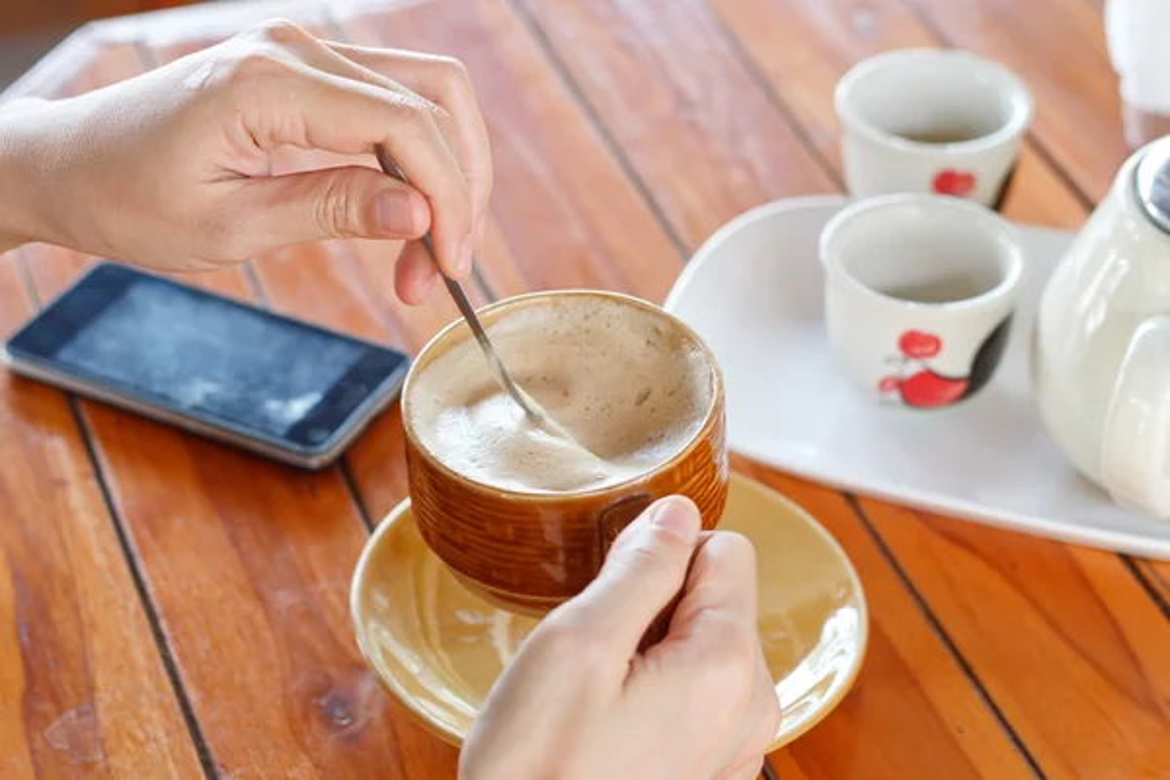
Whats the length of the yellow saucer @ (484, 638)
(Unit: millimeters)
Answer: 153 mm.
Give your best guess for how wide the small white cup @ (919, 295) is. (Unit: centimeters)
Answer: 7.1 cm.
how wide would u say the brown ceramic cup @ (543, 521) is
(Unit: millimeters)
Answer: 88 mm.
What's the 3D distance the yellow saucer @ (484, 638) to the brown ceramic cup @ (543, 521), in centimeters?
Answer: 7.9 cm.
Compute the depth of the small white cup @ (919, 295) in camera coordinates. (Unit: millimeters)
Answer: 804 mm.
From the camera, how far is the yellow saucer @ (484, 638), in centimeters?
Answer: 70.6 cm.
